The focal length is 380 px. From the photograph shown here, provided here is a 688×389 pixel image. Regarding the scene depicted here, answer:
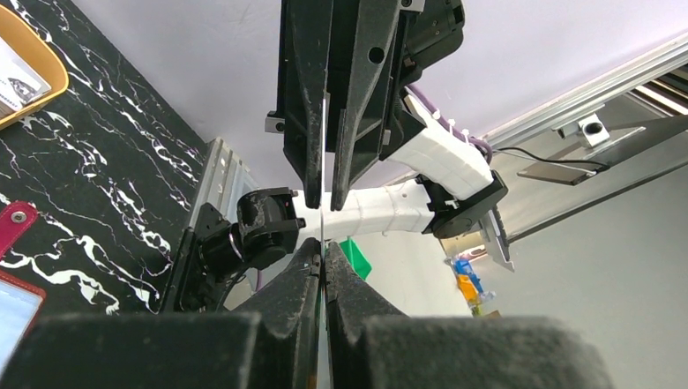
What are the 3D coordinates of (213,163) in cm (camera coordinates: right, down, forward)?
(-23.2, -5.5, 66.6)

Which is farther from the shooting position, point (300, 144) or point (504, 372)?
point (300, 144)

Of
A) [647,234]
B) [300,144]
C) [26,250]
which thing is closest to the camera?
[300,144]

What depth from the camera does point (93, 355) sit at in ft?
0.098

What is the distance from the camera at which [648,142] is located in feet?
2.123

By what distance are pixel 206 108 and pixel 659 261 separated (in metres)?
3.046

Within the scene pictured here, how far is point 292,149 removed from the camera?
0.718 feet

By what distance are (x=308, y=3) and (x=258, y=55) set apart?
474 millimetres

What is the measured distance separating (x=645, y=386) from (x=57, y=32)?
3.103 meters

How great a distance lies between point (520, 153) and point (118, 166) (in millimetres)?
738

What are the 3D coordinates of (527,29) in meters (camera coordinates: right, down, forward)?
(0.315, -0.283, 0.666)

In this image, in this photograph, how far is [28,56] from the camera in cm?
37.0

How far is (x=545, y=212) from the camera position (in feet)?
9.948

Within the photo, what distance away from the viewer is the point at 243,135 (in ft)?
2.383

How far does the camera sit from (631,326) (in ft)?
8.024

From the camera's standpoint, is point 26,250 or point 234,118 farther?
point 234,118

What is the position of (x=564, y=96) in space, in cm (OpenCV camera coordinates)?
(42.8, -19.0, 75.4)

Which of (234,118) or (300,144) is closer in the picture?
(300,144)

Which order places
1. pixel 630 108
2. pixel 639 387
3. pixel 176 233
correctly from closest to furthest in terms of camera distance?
pixel 176 233, pixel 639 387, pixel 630 108

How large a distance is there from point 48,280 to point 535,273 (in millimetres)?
3058

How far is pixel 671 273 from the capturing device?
8.207 feet

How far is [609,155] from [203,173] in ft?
2.299

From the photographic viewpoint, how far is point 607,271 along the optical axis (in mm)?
2657
